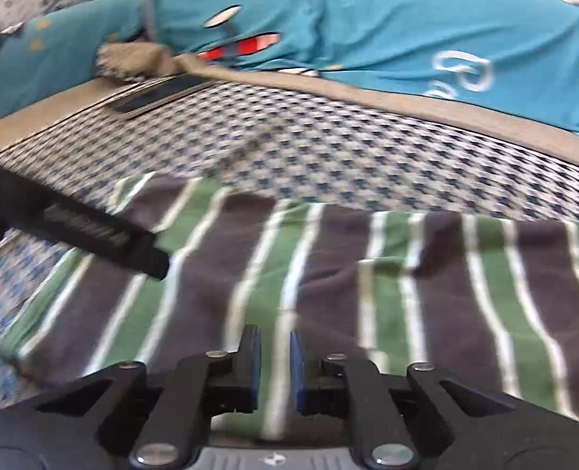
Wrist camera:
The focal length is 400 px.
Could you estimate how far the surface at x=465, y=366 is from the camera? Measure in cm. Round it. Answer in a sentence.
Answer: From the lens, the surface at x=465, y=366 is about 19 centimeters away.
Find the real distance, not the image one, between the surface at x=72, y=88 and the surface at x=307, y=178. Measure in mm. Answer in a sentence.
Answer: The surface at x=307, y=178 lies at a distance from the surface at x=72, y=88 of about 478 millimeters.
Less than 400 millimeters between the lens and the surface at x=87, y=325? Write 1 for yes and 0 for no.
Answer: 1
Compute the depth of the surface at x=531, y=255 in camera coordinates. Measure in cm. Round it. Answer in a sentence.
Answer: The estimated depth of the surface at x=531, y=255 from the camera is 24 centimeters.
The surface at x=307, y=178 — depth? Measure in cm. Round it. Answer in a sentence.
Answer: The depth of the surface at x=307, y=178 is 36 centimeters.
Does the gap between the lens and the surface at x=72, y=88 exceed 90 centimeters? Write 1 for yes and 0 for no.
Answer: 0
